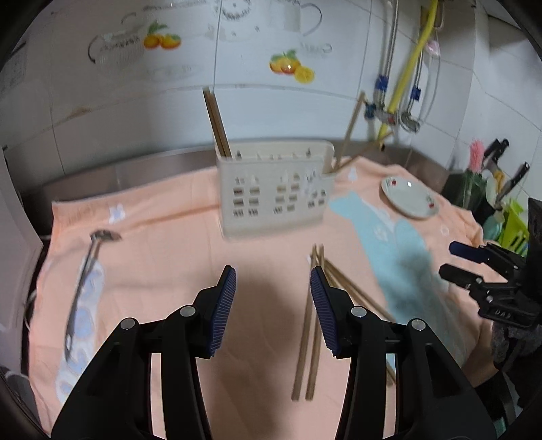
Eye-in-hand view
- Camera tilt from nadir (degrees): 50
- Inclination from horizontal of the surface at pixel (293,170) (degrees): 87
